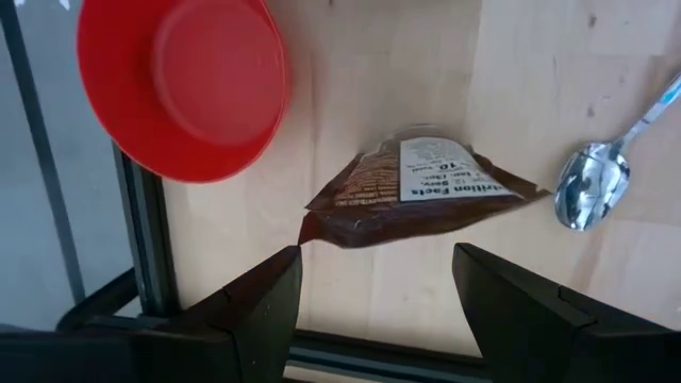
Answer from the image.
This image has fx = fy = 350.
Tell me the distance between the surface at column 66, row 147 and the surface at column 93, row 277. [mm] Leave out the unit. 570
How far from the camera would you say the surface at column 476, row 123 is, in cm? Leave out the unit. 20.6
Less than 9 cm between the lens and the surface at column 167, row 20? no
